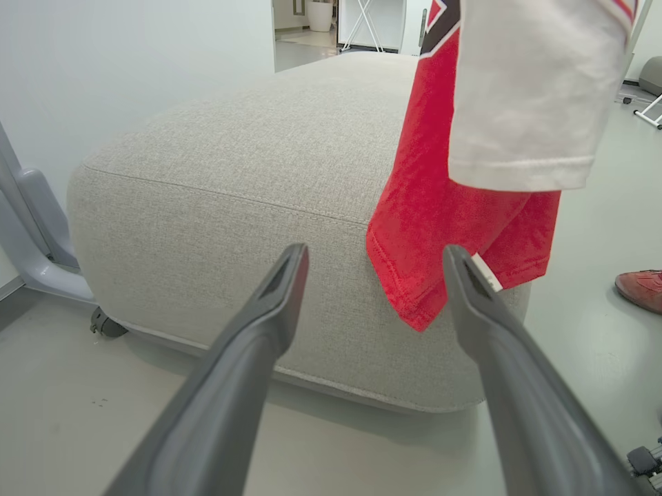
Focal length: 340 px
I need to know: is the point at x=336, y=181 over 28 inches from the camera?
no
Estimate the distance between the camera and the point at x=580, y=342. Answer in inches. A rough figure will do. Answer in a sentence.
The photo places the point at x=580, y=342 at a depth of 24 inches.
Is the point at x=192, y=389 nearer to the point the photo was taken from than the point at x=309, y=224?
yes
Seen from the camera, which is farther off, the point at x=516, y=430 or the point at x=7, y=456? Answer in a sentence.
In terms of distance to the camera, between the point at x=516, y=430 and the point at x=7, y=456 the larger belongs to the point at x=7, y=456.
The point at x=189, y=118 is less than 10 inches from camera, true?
no
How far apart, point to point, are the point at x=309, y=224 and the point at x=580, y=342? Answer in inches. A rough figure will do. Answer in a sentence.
The actual distance between the point at x=309, y=224 and the point at x=580, y=342 is close to 24 inches.
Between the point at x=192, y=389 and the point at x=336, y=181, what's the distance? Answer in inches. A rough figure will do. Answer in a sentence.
Between the point at x=192, y=389 and the point at x=336, y=181, the distance is 11 inches.
